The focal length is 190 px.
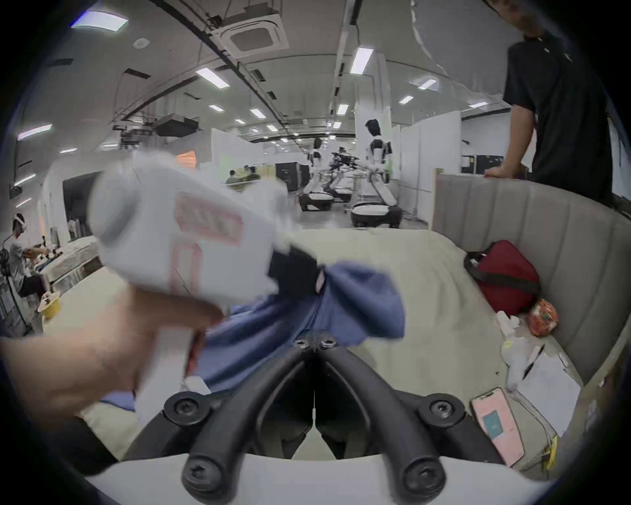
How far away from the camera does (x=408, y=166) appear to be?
10.129 ft

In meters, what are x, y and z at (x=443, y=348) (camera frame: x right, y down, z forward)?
(0.249, 0.186, 0.278)

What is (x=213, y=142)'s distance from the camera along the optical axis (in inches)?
216.90

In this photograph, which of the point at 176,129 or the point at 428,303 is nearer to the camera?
the point at 428,303

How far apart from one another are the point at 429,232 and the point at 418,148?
2658mm

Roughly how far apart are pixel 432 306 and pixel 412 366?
194mm

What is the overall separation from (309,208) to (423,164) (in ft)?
7.696

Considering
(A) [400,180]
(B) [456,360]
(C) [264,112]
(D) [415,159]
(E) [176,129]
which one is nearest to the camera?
(B) [456,360]

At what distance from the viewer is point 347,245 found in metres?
0.804

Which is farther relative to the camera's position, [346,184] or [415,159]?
[346,184]

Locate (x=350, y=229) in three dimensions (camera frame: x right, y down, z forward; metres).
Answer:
(0.197, -0.132, 1.043)

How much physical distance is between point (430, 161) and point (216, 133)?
7175 millimetres

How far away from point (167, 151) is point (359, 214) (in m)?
8.213

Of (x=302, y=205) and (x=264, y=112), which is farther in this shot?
(x=264, y=112)

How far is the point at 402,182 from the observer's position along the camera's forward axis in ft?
11.219

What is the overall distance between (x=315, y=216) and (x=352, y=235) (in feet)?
8.619

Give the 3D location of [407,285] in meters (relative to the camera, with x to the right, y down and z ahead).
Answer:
(0.262, 0.094, 0.487)

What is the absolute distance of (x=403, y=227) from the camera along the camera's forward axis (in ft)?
8.727

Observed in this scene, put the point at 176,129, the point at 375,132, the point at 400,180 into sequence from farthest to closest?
the point at 176,129 > the point at 400,180 > the point at 375,132

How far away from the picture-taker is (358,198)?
4.426m

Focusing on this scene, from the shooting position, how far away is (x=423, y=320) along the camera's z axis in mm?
357

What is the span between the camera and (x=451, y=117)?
1608 mm

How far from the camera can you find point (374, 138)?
80.12 inches
